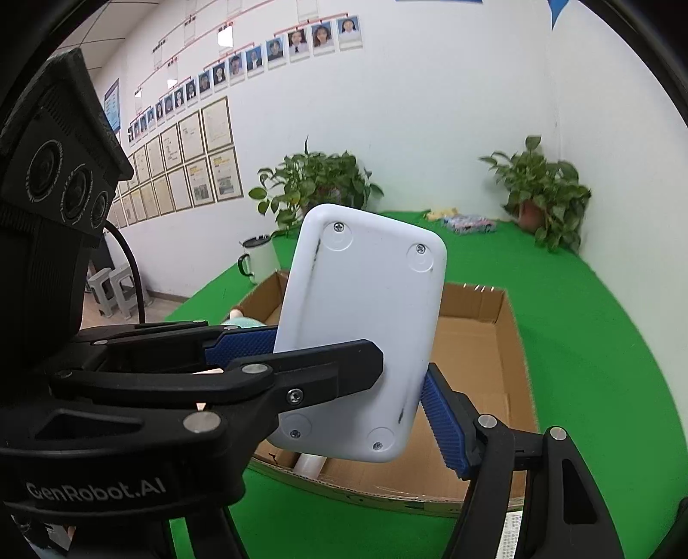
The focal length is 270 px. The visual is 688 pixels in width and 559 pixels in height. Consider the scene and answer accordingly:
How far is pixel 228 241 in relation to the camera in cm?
167.3

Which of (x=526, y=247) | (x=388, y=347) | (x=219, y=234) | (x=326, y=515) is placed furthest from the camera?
(x=219, y=234)

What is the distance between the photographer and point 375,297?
0.10 m

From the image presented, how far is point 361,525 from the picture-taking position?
0.21 meters

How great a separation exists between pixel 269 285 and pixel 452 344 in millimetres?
373

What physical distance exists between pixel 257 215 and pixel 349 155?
0.69 metres

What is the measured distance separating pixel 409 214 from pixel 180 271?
2.02 m

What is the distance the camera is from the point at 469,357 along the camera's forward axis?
39.1 cm

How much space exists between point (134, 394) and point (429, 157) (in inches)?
49.20

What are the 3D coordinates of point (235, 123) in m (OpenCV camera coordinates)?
(-0.635, -1.027, 1.202)

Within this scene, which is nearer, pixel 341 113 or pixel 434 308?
pixel 434 308

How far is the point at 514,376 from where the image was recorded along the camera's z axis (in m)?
0.30

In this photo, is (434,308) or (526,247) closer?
(434,308)

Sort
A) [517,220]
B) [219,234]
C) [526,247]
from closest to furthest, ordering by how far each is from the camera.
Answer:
1. [526,247]
2. [517,220]
3. [219,234]

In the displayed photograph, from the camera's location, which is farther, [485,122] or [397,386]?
[485,122]

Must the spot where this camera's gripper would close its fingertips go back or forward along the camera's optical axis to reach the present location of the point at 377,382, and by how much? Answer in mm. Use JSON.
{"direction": "back", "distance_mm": 25}

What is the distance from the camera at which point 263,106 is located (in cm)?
110.8

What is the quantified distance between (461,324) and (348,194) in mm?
803

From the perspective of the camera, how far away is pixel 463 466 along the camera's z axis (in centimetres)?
6.0

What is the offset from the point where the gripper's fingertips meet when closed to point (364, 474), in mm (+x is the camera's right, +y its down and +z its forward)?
(23, 171, 132)

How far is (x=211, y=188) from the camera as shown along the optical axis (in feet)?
4.92

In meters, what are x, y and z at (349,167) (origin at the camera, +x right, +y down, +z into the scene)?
(0.025, -0.580, 1.075)

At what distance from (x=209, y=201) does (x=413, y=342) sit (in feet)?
6.15

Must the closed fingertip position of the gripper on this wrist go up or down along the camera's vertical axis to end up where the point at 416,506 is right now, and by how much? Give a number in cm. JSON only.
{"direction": "down", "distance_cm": 16.2}

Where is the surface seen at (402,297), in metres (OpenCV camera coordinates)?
(0.023, 0.000, 0.104)

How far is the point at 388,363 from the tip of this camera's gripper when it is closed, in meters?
0.03

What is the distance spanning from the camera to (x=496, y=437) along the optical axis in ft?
0.21
